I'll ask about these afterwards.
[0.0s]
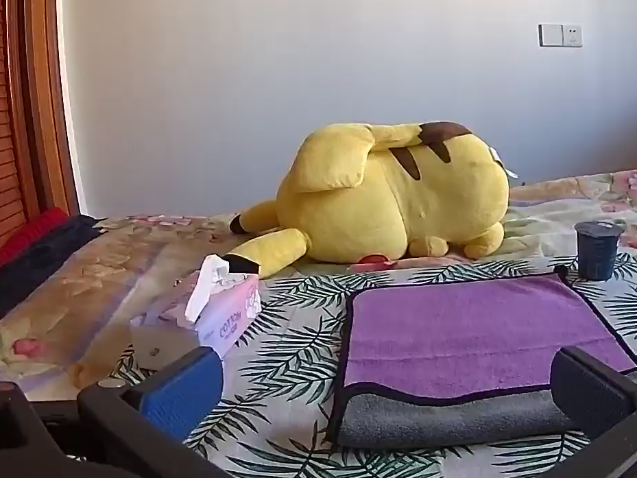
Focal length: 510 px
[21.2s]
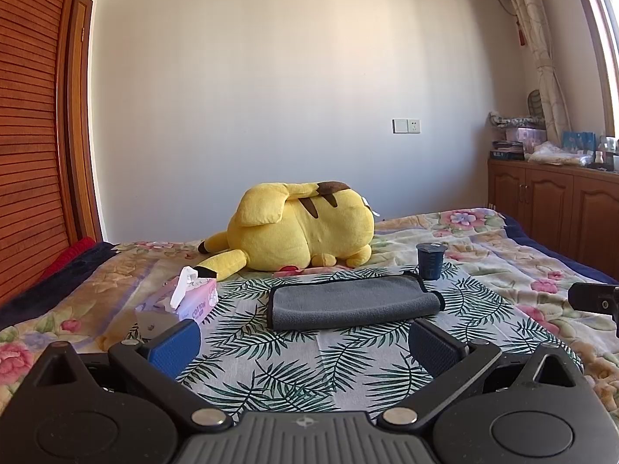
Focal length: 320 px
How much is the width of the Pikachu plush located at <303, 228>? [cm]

Close to 21.3 cm.

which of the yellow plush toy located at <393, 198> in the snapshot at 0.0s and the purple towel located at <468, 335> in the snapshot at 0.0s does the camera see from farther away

My answer is the yellow plush toy.

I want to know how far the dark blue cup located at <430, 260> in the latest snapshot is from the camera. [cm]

Its depth is about 62.9 cm.

